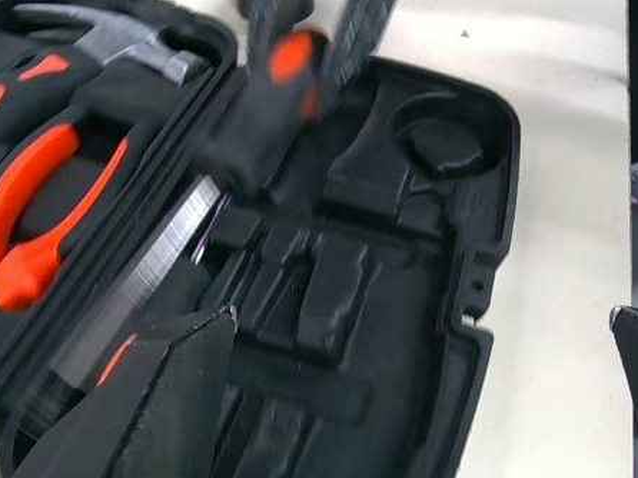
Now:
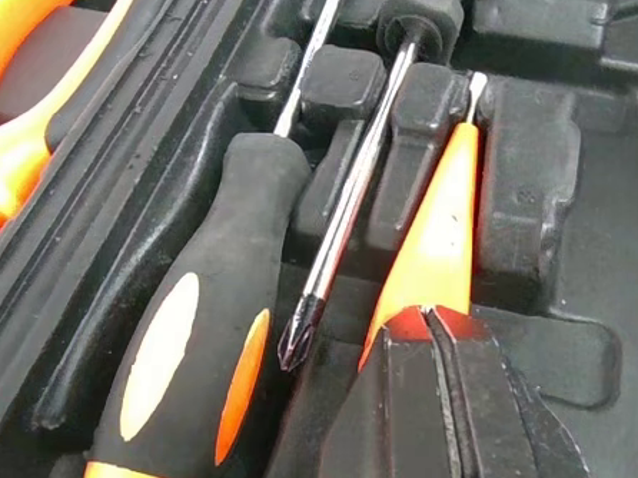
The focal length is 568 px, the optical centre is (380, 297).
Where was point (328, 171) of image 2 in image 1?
[220, 282]
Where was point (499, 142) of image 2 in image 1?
[316, 273]
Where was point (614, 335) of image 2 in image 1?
[372, 386]
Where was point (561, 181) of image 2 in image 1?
[346, 299]
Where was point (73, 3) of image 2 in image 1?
[77, 154]
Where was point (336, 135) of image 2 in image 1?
[229, 259]
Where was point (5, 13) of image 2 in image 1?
[35, 165]
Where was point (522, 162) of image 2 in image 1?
[328, 286]
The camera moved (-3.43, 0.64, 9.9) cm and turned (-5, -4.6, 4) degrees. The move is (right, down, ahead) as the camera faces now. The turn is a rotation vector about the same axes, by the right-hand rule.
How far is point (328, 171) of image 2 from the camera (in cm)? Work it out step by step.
In image 1: (220, 282)
Lens distortion: small
Without the rotation = (220, 282) rotated by (5, 4.6, -4) degrees = (265, 242)
Parallax in y = 242 − 171 = 71 px
Pixels from centre = 242 − 297 = -55 px
Depth = (focal length × move down − pixels from centre × move ahead) ÷ parallax = (568 × 0.64 − (-55) × 9.9) ÷ 71 = (363.52 − (-544.5)) ÷ 71 = 908.02 ÷ 71 = 12.8 cm
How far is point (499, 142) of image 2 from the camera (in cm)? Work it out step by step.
In image 1: (316, 273)
Lens distortion: small
Without the rotation = (316, 273) rotated by (5, 4.6, -4) degrees = (358, 226)
Parallax in x = 358 − 499 = -141 px
Pixels from centre = 358 − 380 = -22 px
Depth = (focal length × move right − pixels from centre × move ahead) ÷ parallax = (568 × (-3.43) − (-22) × 9.9) ÷ (-141) = (-1948.24 − (-217.8)) ÷ (-141) = -1730.44 ÷ (-141) = 12.3 cm
